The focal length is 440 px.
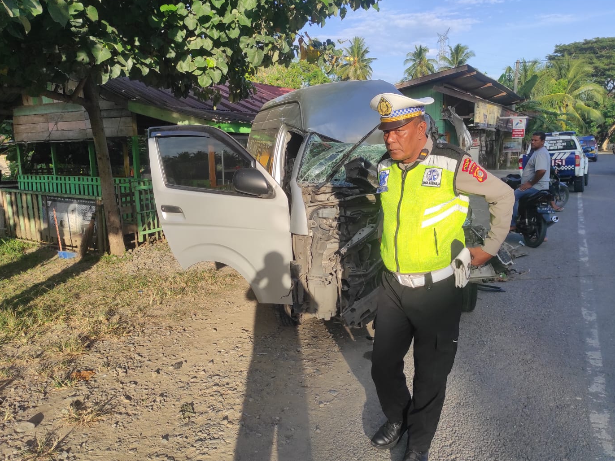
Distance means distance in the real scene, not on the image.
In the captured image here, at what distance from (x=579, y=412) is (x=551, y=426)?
11.0 inches

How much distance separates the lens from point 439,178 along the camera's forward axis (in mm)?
2232

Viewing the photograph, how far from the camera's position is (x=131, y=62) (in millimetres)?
4568

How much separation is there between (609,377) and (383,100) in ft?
8.85

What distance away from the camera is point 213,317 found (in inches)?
186

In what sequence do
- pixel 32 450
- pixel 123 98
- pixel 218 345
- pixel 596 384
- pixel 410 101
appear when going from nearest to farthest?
pixel 410 101, pixel 32 450, pixel 596 384, pixel 218 345, pixel 123 98

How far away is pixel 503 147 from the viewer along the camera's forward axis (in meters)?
25.5

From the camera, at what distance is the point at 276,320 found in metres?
4.55

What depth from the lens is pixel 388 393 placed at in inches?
102

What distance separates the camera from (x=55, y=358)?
12.7ft

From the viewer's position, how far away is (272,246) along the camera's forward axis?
3626mm

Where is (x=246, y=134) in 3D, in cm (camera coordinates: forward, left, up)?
(1111, 153, 240)

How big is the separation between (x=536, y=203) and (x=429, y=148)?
5.56m

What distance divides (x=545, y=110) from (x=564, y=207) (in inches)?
786

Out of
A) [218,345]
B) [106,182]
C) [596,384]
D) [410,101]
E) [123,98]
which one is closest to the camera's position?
[410,101]

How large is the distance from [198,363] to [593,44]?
64.6 metres

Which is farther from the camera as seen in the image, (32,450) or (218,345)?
(218,345)

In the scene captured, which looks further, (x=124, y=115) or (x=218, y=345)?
(x=124, y=115)

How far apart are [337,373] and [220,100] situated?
5.11 metres

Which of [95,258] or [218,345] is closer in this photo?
[218,345]

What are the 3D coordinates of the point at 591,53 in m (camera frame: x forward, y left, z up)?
(52.97, -33.64, 20.97)

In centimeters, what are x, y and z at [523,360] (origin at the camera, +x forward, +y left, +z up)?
(357, -173, -104)

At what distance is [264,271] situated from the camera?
146 inches
